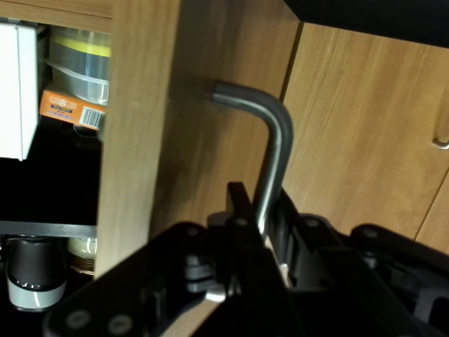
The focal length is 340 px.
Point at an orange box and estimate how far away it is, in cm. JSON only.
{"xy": [64, 108], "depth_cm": 53.0}
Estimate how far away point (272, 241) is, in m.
0.152
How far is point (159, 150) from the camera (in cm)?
10.8
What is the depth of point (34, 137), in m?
0.662
